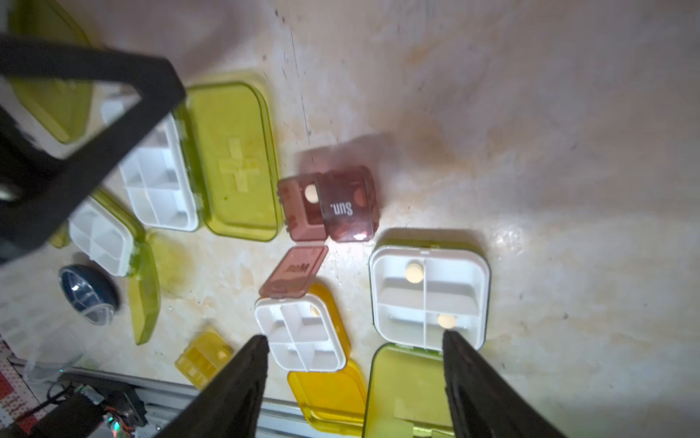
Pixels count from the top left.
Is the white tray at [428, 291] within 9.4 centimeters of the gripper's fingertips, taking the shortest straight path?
Yep.
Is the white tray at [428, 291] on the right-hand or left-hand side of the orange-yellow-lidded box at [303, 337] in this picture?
Right.
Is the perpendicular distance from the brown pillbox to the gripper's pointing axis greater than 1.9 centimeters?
Yep.
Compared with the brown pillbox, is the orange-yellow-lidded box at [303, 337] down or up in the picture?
Down.
